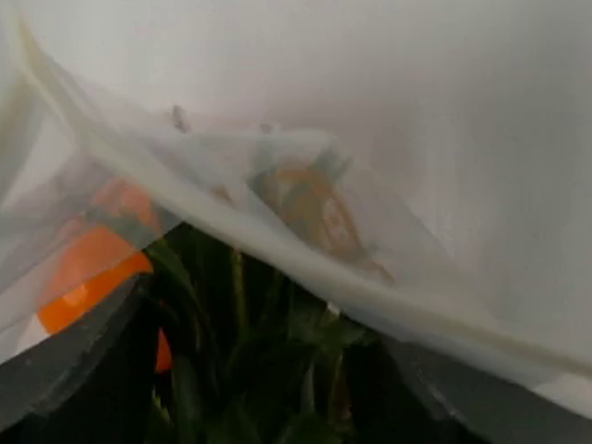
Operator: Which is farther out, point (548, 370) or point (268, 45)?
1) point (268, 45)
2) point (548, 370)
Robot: 1) point (268, 45)
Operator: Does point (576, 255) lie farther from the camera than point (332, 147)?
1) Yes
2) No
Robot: 2) No
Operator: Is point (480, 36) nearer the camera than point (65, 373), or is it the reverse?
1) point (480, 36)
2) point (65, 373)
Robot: 2) point (65, 373)
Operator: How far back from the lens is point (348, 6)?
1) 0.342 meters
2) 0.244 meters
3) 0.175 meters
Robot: 2) 0.244 meters
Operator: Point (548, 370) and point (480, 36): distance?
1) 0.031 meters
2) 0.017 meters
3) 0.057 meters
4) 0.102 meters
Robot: 4) 0.102 meters
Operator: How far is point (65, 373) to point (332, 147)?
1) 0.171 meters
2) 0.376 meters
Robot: 1) 0.171 meters
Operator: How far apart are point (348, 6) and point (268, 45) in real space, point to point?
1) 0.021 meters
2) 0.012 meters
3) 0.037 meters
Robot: 3) 0.037 meters
